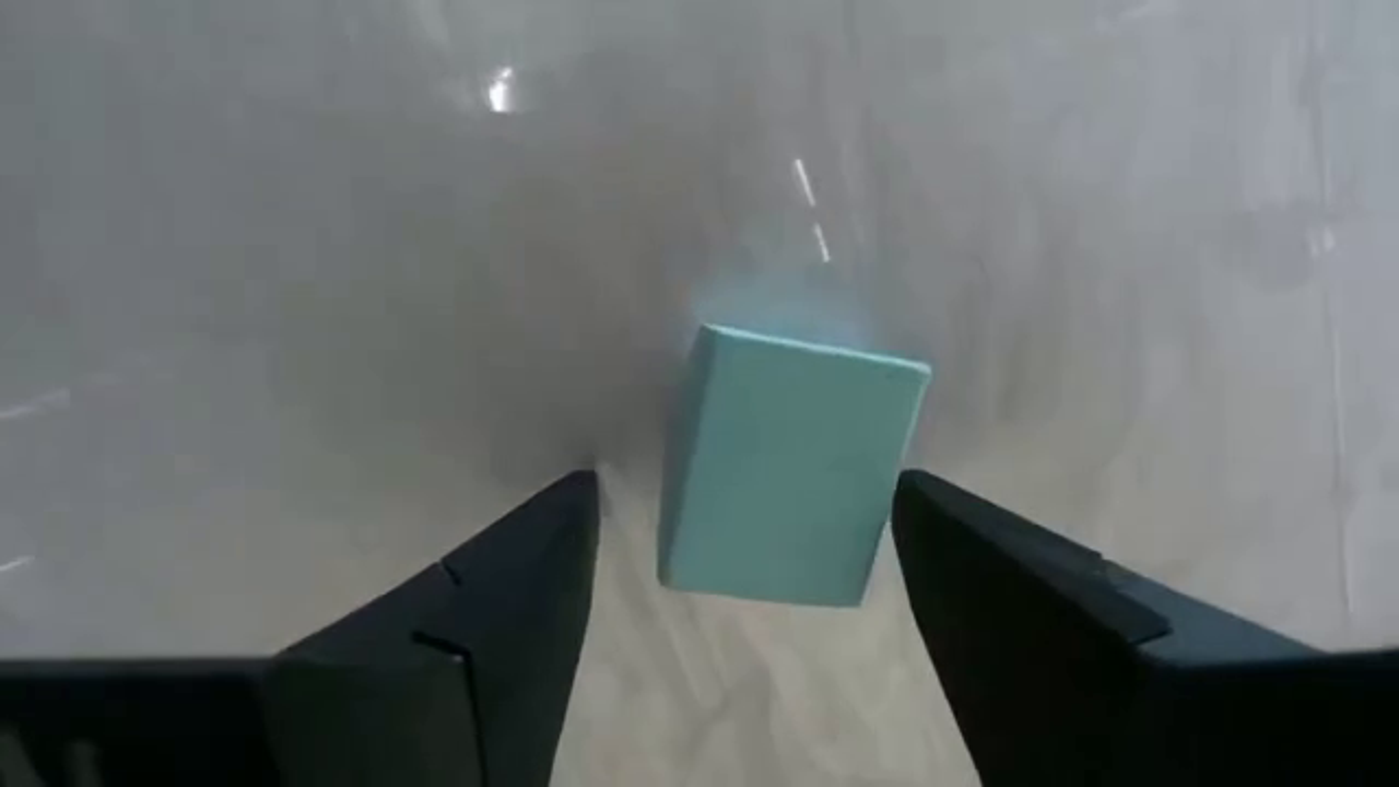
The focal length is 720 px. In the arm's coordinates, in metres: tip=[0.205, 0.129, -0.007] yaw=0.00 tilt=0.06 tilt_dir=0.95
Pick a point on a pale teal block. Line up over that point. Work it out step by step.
Pale teal block: at (788, 462)
Going straight down, the gripper lands at: (764, 509)
Offset right in the picture ≈ 0.002 m
Offset up in the picture ≈ 0.012 m
Picture right, in the arm's axes = (cos(yaw), sin(yaw)) = (cos(0.00), sin(0.00)) = (1.000, 0.000)
Picture up, in the arm's axes = (-sin(yaw), cos(yaw)) = (0.000, 1.000)
Move = offset right × picture right + offset up × picture up = 0.002 × (1.000, 0.000) + 0.012 × (0.000, 1.000) = (0.002, 0.012) m
Target = tip + move = (0.205, 0.129) + (0.002, 0.012) = (0.207, 0.141) m
Length of the move = √(0.002² + 0.012²) = 0.012 m
Lined up before the move (within 0.02 m)? 0.012 < 0.02, so yes
